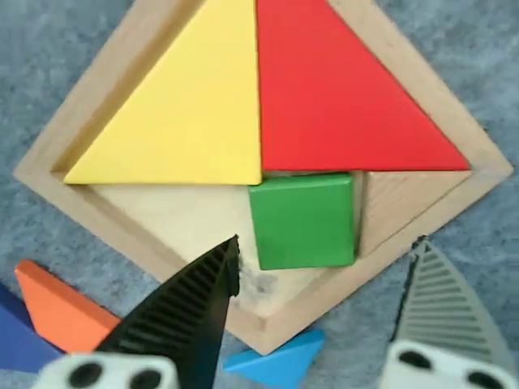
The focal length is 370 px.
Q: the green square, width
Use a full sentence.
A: The true width of the green square is 0.034 m.
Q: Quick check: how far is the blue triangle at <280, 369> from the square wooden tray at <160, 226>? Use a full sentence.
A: The straight-line distance between the blue triangle at <280, 369> and the square wooden tray at <160, 226> is 0.079 m.
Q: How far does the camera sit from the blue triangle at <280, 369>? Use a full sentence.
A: Looking through the camera, the blue triangle at <280, 369> is about 0.155 m away.
